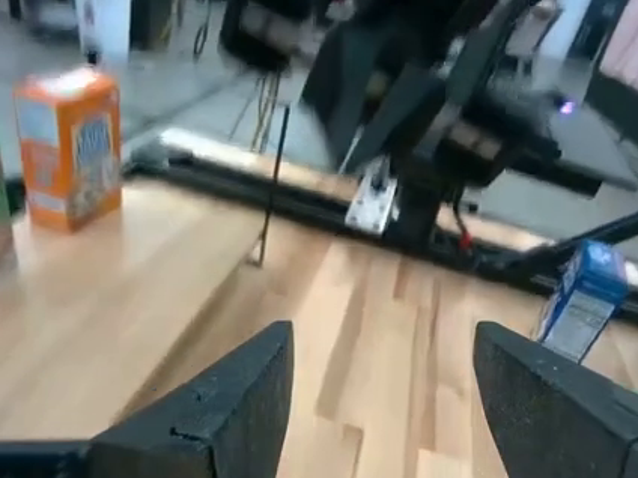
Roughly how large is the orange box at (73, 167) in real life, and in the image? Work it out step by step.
Actual size ≈ 12.9 cm
Edges: (64, 73), (79, 225)
Size in the image = √((79 - 64)² + (225 - 73)²) = 153 px
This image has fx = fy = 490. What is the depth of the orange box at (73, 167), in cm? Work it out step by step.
Distance = focal length × actual size / size in the image = 490 × 12.9 / 153 = 41.3 cm
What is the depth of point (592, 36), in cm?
503.0
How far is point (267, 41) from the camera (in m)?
0.28
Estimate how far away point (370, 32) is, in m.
0.26
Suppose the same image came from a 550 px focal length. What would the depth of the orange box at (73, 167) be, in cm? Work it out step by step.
Distance = focal length × actual size / size in the image = 550 × 12.9 / 153 = 46.4 cm
